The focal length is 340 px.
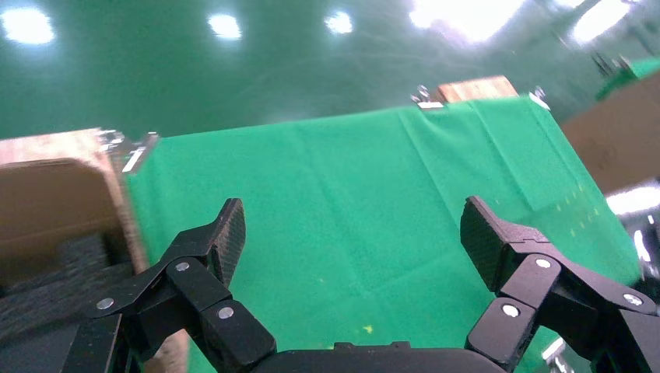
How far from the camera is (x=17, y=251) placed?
0.33 metres

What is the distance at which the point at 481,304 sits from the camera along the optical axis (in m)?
0.59

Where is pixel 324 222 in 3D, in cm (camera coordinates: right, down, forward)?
(-0.9, 4.8, 51.2)

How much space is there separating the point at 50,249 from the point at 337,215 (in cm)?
35.1

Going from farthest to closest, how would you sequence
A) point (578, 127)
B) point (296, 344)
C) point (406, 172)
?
point (578, 127)
point (406, 172)
point (296, 344)

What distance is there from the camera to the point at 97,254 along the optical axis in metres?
0.36

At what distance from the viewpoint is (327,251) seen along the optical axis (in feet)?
1.63

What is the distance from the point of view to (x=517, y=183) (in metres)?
0.74

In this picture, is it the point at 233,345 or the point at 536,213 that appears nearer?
the point at 233,345

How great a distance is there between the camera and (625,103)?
139.4 cm

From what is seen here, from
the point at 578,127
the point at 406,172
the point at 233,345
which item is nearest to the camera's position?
the point at 233,345

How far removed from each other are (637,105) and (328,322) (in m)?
1.62

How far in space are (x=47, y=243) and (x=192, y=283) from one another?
0.35m

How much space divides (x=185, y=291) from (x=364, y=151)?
1.671 feet

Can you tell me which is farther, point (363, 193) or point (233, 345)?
point (363, 193)

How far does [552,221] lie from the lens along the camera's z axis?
29.63 inches

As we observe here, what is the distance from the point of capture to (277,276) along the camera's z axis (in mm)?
455

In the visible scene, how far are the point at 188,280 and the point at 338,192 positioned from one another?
1.452 ft

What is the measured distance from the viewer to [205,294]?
0.09 meters

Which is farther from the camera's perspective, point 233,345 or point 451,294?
point 451,294

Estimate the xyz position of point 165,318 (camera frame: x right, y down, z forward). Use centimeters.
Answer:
(-5.0, 3.9, 10.1)

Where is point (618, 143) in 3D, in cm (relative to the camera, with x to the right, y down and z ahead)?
(122.8, -20.3, 143.3)

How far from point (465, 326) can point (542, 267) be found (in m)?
0.52
